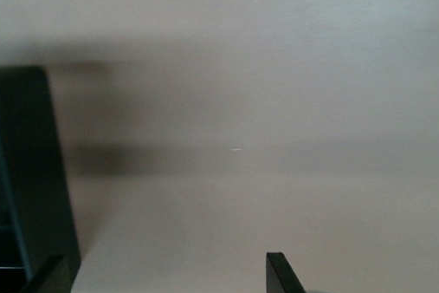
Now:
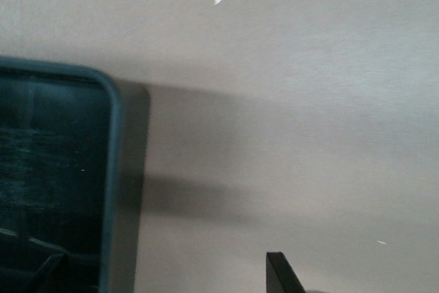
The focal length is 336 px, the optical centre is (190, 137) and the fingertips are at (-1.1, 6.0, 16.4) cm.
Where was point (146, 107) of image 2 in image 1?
[42, 85]
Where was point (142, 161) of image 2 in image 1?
[52, 134]
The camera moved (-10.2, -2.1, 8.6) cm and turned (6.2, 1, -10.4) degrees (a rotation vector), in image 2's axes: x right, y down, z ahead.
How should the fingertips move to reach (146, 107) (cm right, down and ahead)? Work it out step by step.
Match in image 1: (42, 85)
Lens distortion: small
Corrected for the turn = (42, 85) rotated by (-6.2, -1, 10.4) degrees = (46, 95)
Parallax in x = 46 − 146 = -100 px
Pixels from centre = 46 − 190 = -144 px
Depth = (focal length × move right − pixels from centre × move ahead) / parallax = (336 × (-10.2) − (-144) × 8.6) / (-100) = (-3427.2 − (-1238.4)) / (-100) = -2188.8 / (-100) = 21.9 cm
Right of the camera = (x − centre x) × depth / focal length = (146 − 190) × 21.9 / 336 = -2.9 cm
Down from the camera = (y − centre y) × depth / focal length = (107 − 137) × 21.9 / 336 = -2.0 cm
From the fingertips = (right, down, depth) − fingertips = (-2.9, -2.0, 21.9) − (-1.1, 6.0, 16.4) = (-1.8, -8.0, 5.5) cm
Would closing now pinch that exact spot? no
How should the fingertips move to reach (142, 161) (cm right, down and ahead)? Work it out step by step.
Match in image 1: (52, 134)
Lens distortion: small
Corrected for the turn = (52, 134) rotated by (-6.2, -1, 10.4) degrees = (45, 145)
Parallax in x = 45 − 142 = -97 px
Pixels from centre = 45 − 190 = -145 px
Depth = (focal length × move right − pixels from centre × move ahead) / parallax = (336 × (-10.2) − (-145) × 8.6) / (-97) = (-3427.2 − (-1247)) / (-97) = -2180.2 / (-97) = 22.5 cm
Right of the camera = (x − centre x) × depth / focal length = (142 − 190) × 22.5 / 336 = -3.2 cm
Down from the camera = (y − centre y) × depth / focal length = (161 − 137) × 22.5 / 336 = 1.6 cm
From the fingertips = (right, down, depth) − fingertips = (-3.2, 1.6, 22.5) − (-1.1, 6.0, 16.4) = (-2.1, -4.4, 6.1) cm
Would closing now pinch that exact spot? no
